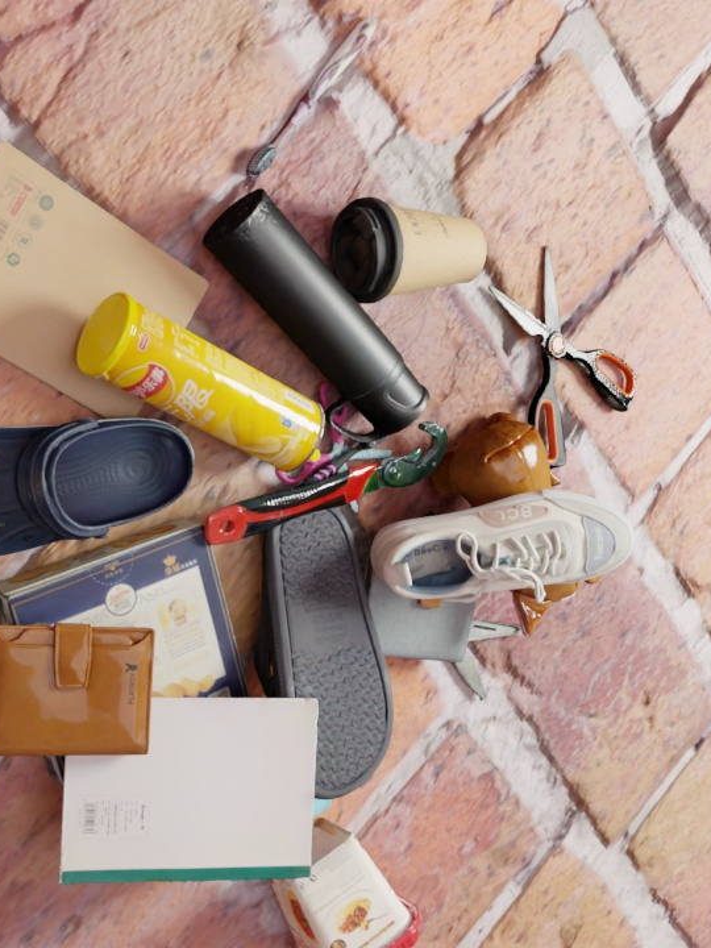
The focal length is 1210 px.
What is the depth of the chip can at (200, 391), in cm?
100.7
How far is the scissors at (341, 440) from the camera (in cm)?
112.1
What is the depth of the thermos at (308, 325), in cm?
105.4
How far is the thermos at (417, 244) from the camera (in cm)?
108.7
